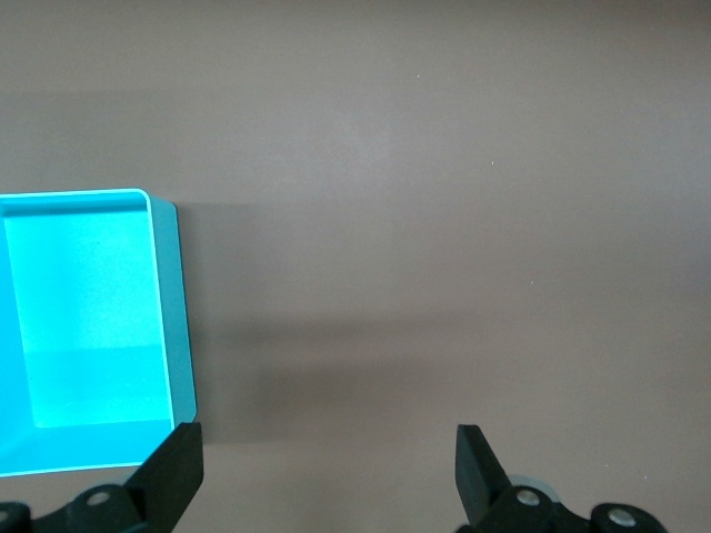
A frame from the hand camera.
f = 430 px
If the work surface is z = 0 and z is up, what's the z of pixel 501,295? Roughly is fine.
About 0 cm
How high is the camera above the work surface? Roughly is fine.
About 58 cm
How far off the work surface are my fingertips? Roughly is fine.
About 43 cm
